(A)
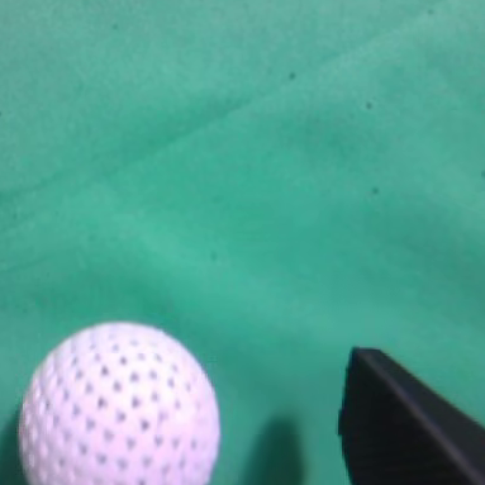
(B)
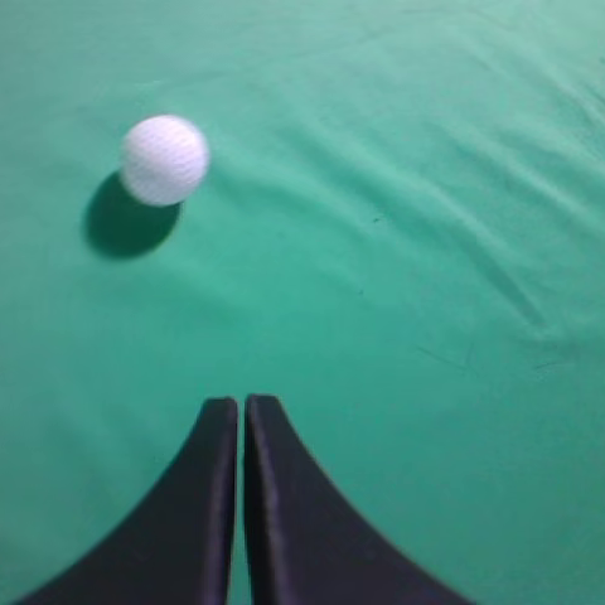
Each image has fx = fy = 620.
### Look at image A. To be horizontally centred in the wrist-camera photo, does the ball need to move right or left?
right

